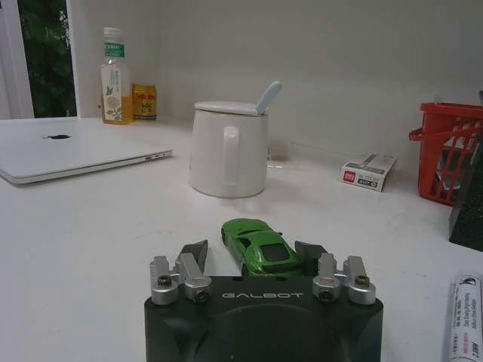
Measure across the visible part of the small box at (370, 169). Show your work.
Physical size ≈ 5.7 cm
Edges: (345, 163), (387, 174)
Size in pixels = √((387 - 345)² + (174 - 163)²) = 43 px
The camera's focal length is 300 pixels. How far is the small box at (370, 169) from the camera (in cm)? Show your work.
Distance = focal length · physical size / size in pixels = 300 · 5.7 / 43 = 39.8 cm
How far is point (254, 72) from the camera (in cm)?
66.9
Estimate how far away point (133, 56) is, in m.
0.788
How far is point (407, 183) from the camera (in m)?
0.430
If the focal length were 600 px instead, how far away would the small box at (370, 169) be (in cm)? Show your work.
Distance = focal length · physical size / size in pixels = 600 · 5.7 / 43 = 79.5 cm
